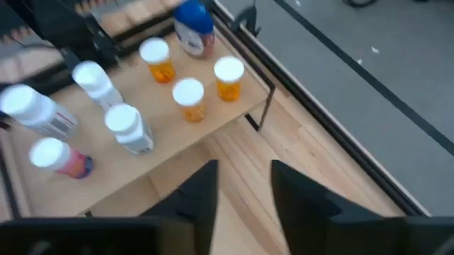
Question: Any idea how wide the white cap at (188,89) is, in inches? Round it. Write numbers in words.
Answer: Two inches.

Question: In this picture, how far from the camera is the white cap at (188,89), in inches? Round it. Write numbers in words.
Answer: Thirteen inches.

